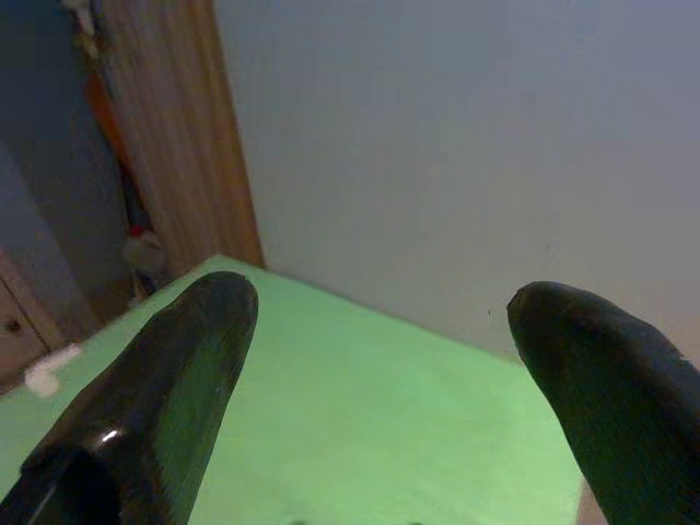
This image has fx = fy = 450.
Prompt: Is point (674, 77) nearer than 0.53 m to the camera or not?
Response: yes

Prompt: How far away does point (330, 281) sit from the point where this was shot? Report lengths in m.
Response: 0.577 m

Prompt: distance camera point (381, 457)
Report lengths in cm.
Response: 35.1 cm

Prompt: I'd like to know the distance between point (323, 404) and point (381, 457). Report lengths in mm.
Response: 71 mm

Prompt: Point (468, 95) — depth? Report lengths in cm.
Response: 37.3 cm

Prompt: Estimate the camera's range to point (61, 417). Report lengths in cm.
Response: 6.0 cm

